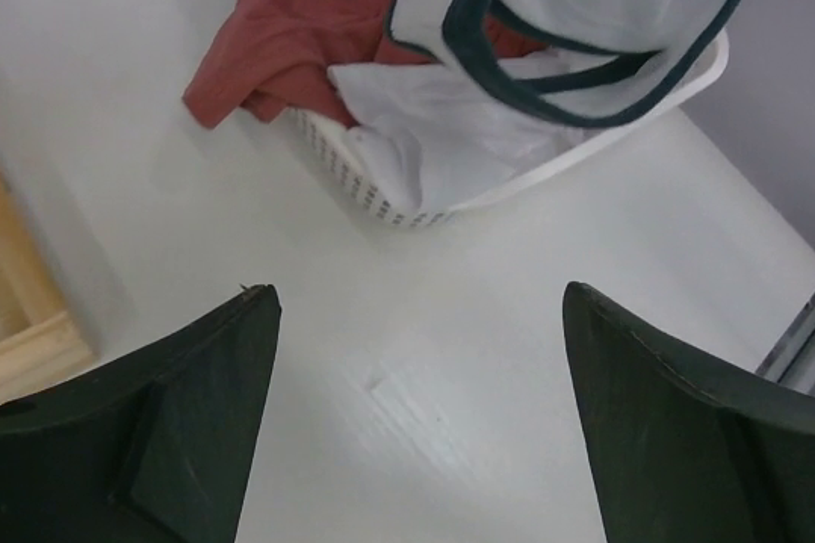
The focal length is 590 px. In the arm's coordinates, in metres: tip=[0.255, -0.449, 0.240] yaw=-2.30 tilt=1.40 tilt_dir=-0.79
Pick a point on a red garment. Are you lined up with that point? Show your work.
Red garment: pixel (266, 61)
Where the gripper would land if it went straight down: (302, 443)
Offset right in the picture ≈ -0.051 m
Offset up in the picture ≈ 0.176 m
Picture right, in the arm's axes = (cos(yaw), sin(yaw)) = (cos(-2.30), sin(-2.30)) = (-0.666, -0.746)
Picture up, in the arm's axes = (-sin(yaw), cos(yaw)) = (0.746, -0.666)
Move = offset right × picture right + offset up × picture up = -0.051 × (-0.666, -0.746) + 0.176 × (0.746, -0.666) = (0.165, -0.079) m
New position = tip + move = (0.255, -0.449) + (0.165, -0.079) = (0.420, -0.528) m
Length of the move = √(0.165² + (-0.079)²) = 0.183 m
Lined up (within 0.02 m)? 0.183 ≥ 0.02, so no
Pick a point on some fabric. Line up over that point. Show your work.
Fabric: pixel (434, 144)
Where the gripper would land if it went straight down: (302, 443)
Offset right in the picture ≈ 0.041 m
Offset up in the picture ≈ 0.136 m
Picture right, in the arm's axes = (cos(yaw), sin(yaw)) = (cos(-2.30), sin(-2.30)) = (-0.666, -0.746)
Picture up, in the arm's axes = (-sin(yaw), cos(yaw)) = (0.746, -0.666)
Move = offset right × picture right + offset up × picture up = 0.041 × (-0.666, -0.746) + 0.136 × (0.746, -0.666) = (0.074, -0.121) m
New position = tip + move = (0.255, -0.449) + (0.074, -0.121) = (0.329, -0.570) m
Length of the move = √(0.074² + (-0.121)²) = 0.142 m
Lined up before moving (within 0.02 m)? 0.142 ≥ 0.02, so no
